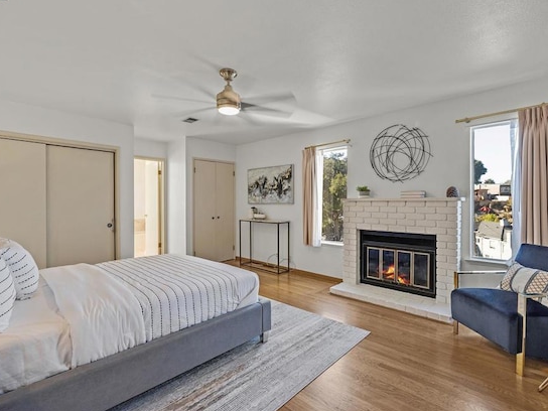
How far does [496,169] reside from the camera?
314 cm

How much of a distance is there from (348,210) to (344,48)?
2441 mm

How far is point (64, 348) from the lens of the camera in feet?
5.41

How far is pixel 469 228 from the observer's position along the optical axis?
331 centimetres

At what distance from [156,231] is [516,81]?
6.25m

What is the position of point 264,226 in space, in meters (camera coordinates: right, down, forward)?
(-0.18, 0.41, 5.76)

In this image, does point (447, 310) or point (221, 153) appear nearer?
point (447, 310)

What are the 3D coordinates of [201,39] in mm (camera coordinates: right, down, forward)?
(-536, -1242, 2153)

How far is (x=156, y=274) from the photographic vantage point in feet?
8.52

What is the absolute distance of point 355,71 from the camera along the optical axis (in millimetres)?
2654

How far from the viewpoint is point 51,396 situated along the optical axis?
1559mm

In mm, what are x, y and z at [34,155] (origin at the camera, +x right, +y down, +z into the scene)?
(-3019, -633, 3714)

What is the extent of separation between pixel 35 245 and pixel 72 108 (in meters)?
1.80

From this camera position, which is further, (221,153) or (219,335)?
(221,153)

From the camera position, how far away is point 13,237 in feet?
11.7

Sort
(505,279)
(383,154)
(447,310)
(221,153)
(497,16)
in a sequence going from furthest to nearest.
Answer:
(221,153) → (383,154) → (447,310) → (505,279) → (497,16)

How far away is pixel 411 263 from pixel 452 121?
1.85m

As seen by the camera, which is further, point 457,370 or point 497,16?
point 457,370

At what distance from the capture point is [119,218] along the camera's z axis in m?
4.41

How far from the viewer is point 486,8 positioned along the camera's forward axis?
1.77m

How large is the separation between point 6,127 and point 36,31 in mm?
2085

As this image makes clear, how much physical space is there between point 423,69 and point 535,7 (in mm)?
886

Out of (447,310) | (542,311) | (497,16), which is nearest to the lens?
(497,16)
